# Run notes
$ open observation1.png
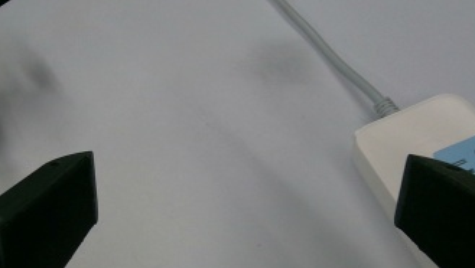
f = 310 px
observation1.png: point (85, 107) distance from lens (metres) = 0.31
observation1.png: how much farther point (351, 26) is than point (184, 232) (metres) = 0.06
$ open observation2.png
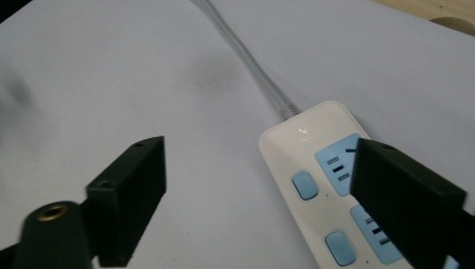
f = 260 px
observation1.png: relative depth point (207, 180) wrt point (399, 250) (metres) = 0.05
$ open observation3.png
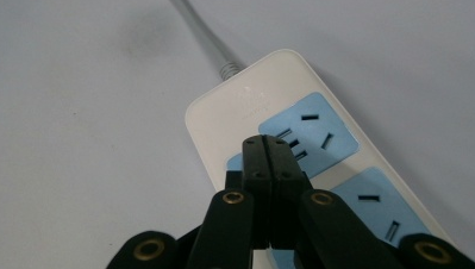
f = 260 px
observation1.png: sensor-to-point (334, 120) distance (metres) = 0.24
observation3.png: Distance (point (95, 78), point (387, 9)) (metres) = 0.21
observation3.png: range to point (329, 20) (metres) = 0.17
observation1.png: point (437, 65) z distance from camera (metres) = 0.25
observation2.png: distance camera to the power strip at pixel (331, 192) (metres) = 0.17
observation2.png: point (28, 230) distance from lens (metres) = 0.06
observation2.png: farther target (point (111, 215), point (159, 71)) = point (159, 71)
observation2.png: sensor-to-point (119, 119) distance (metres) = 0.28
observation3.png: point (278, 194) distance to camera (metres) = 0.07
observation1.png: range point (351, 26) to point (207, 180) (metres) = 0.18
